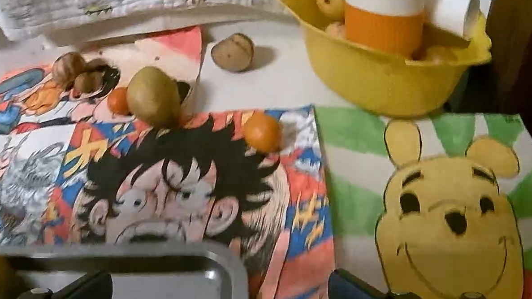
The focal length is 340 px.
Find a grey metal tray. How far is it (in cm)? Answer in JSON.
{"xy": [239, 286], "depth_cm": 22.9}
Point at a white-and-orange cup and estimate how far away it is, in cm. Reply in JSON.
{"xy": [384, 3], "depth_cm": 23.2}
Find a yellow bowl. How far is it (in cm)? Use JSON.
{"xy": [387, 80], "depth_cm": 25.0}
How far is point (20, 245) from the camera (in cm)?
27.7
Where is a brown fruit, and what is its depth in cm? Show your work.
Location: (231, 51)
Edge pixels: (215, 65), (254, 44)
Apparent span = sqrt((254 - 215)**2 + (65 - 44)**2) = 44 px
Physical span ~ 5.1 cm
Depth = focal length * physical span / apparent span = 340 * 5.1 / 44 = 39.4 cm
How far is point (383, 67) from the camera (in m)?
0.236
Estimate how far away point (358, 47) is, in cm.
22.2
